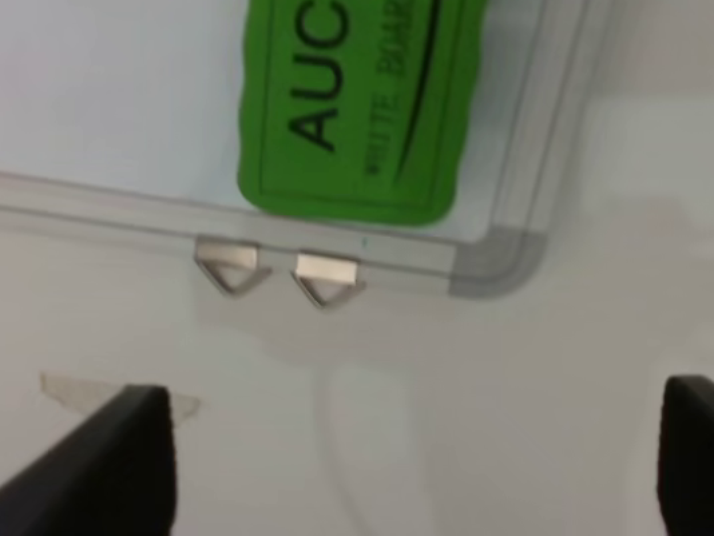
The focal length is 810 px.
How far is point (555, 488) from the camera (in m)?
0.30
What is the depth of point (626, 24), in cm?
23.8
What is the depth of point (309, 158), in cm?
20.8
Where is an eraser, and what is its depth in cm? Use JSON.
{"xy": [356, 55], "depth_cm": 20.0}
